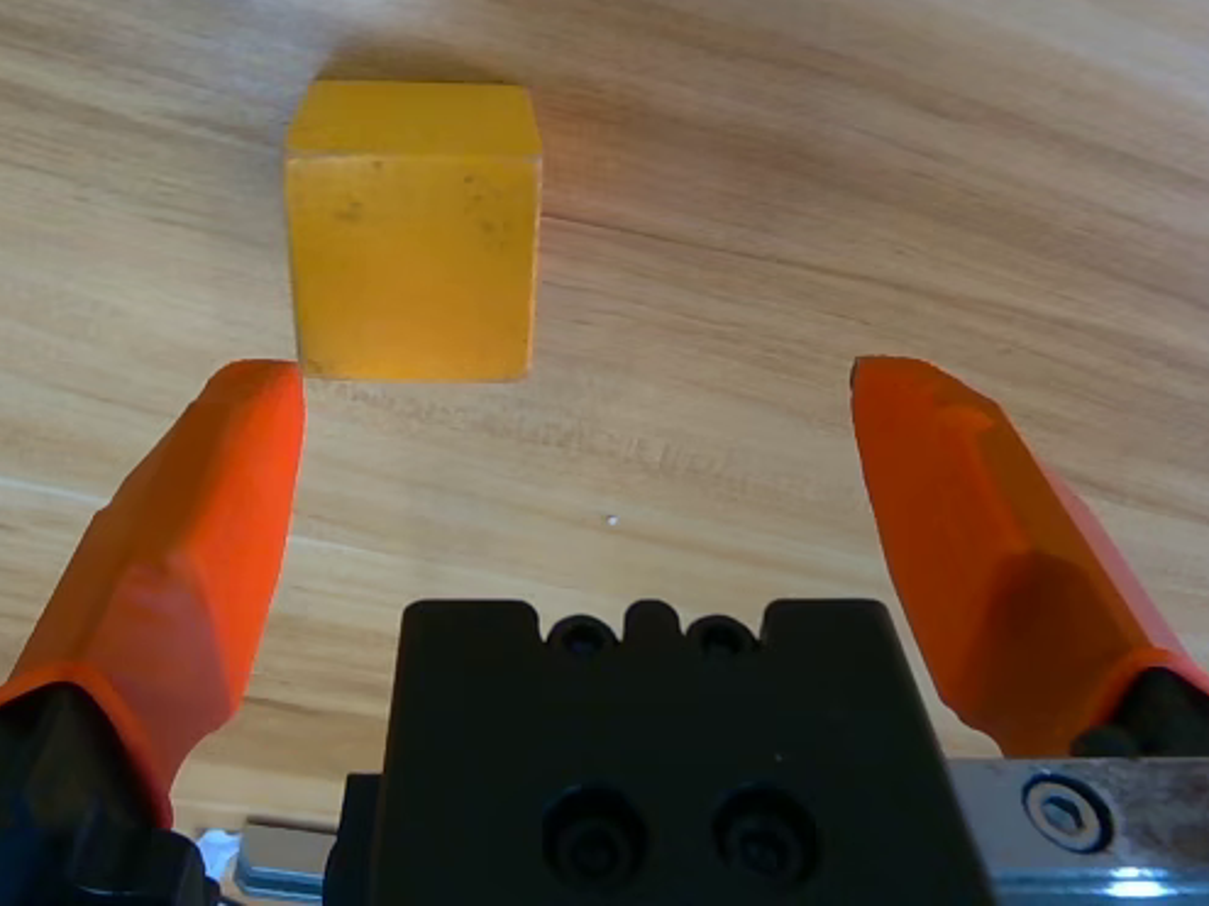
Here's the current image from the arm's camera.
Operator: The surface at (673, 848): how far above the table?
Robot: 5.5 inches.
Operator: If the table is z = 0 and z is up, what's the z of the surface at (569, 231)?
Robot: 0.0 inches.
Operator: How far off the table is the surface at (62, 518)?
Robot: 0.0 inches.
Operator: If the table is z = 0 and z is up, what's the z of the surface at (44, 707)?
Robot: 4.7 inches.
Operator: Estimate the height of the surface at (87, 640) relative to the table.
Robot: 4.4 inches.
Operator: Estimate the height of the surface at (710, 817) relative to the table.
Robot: 5.4 inches.
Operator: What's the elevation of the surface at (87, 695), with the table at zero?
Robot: 4.6 inches.
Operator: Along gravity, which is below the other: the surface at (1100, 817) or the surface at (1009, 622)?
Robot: The surface at (1009, 622).
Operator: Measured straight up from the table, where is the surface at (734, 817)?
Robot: 5.3 inches.
